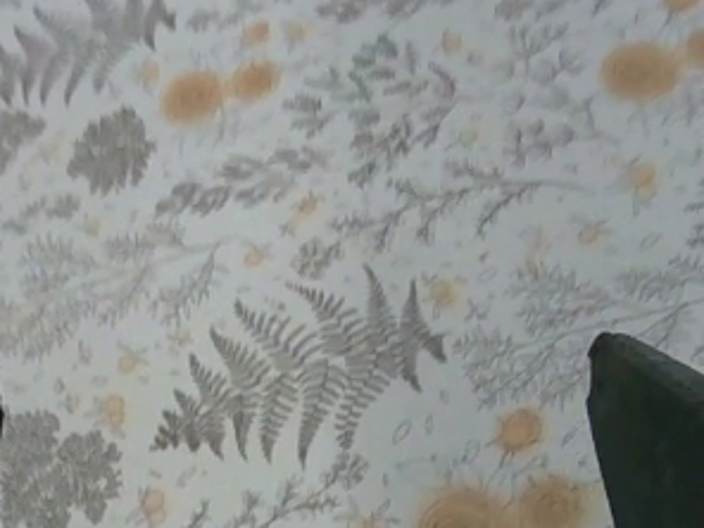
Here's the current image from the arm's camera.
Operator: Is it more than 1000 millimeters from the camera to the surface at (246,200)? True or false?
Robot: false
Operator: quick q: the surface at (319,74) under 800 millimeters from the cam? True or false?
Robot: true
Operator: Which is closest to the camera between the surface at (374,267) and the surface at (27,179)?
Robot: the surface at (374,267)
